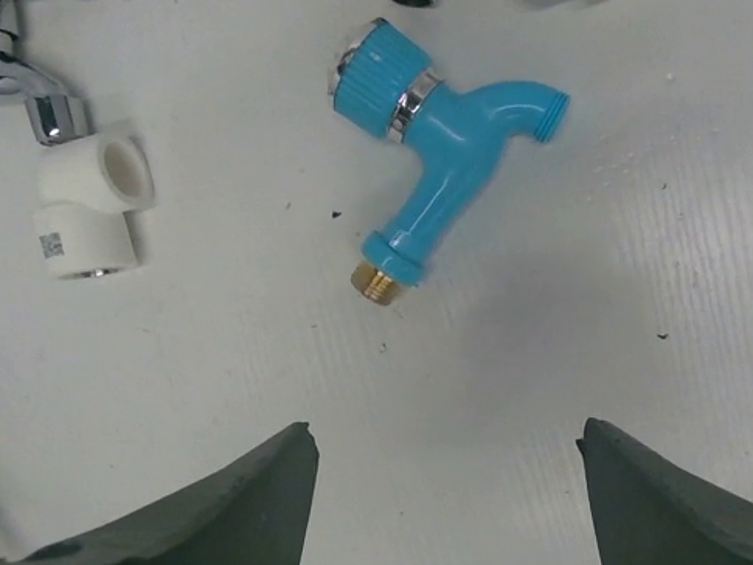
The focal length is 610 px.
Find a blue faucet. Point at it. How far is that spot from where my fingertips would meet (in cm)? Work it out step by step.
Where the fingertips would meet: at (449, 431), depth ≈ 14.9 cm
Blue faucet: at (385, 89), depth ≈ 21.8 cm
Ahead = object depth − fingertip depth = 21.8 − 14.9 = 6.9 cm
Right of the fingertips ≈ -2.4 cm
Down from the fingertips ≈ -11.5 cm
Distance = √(ahead² + right² + down²) = √(6.9² + (-2.4)² + (-11.5)²) = 13.6 cm
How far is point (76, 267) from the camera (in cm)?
26.0
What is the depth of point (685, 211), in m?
0.24
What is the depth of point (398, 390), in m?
0.28
